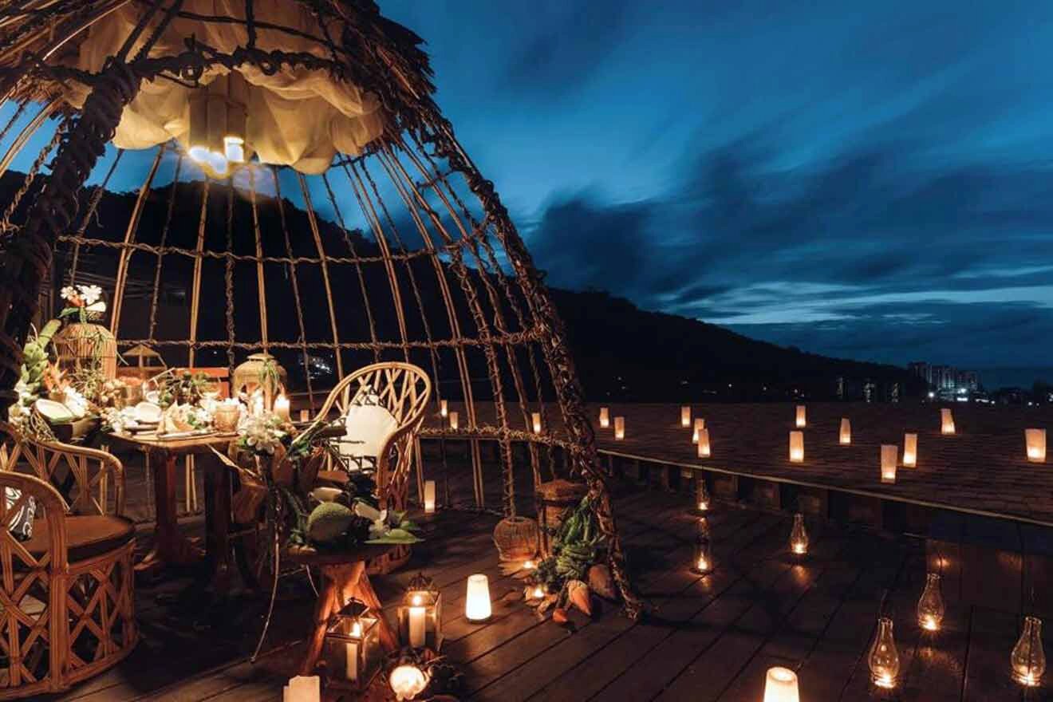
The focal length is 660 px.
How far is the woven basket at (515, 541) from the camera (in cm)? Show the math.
Opposite edges: (493, 538), (538, 538)
True size ≈ 25.9 cm
Size in pixels = 538 - 493 = 45 px
Depth = focal length × true size / size in pixels = 660 × 25.9 / 45 = 379.9 cm
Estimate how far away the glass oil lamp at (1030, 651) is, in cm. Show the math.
Opposite edges: (1029, 615), (1028, 687)
True size ≈ 25.5 cm
Size in pixels = √((1029 - 1028)² + (687 - 615)²) = 72 px
Depth = focal length × true size / size in pixels = 660 × 25.5 / 72 = 233.8 cm
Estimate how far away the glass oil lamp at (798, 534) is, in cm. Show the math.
Opposite edges: (799, 512), (799, 556)
True size ≈ 26.1 cm
Size in pixels = 556 - 512 = 44 px
Depth = focal length × true size / size in pixels = 660 × 26.1 / 44 = 391.5 cm
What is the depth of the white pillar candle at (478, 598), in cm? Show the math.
Opposite edges: (478, 573), (478, 622)
True size ≈ 22.5 cm
Size in pixels = 622 - 573 = 49 px
Depth = focal length × true size / size in pixels = 660 × 22.5 / 49 = 303.1 cm
